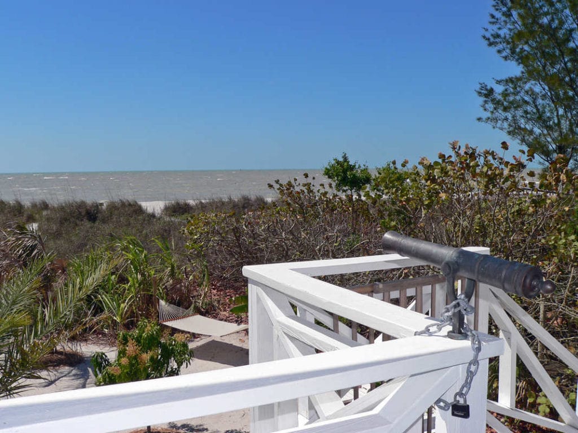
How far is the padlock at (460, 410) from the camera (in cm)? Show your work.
Opposite edges: (451, 410), (469, 410)
True size ≈ 3.9 cm
Size in pixels = 469 - 451 = 18 px
Focal length ≈ 490 px
Depth = focal length · true size / size in pixels = 490 · 3.9 / 18 = 106.2 cm
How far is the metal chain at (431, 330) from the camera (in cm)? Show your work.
Opposite edges: (442, 312), (469, 413)
True size ≈ 22.9 cm
Size in pixels = √((469 - 442)² + (413 - 312)²) = 105 px
Depth = focal length · true size / size in pixels = 490 · 22.9 / 105 = 106.9 cm
